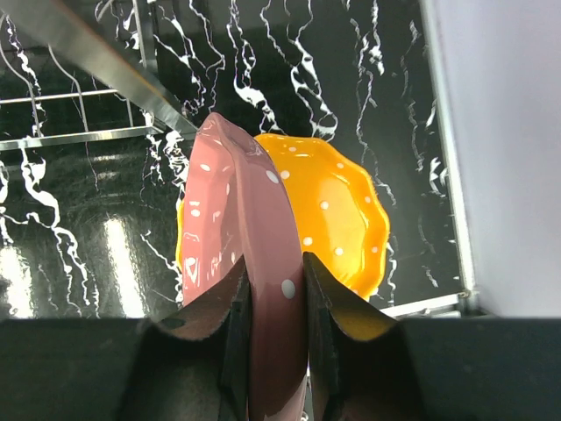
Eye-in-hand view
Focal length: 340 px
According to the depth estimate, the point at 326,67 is 330 mm from the camera.
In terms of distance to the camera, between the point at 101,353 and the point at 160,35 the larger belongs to the point at 160,35.
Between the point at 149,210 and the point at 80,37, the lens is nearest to the point at 80,37.
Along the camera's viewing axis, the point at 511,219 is 315 mm out.
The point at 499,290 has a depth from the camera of 351 mm.
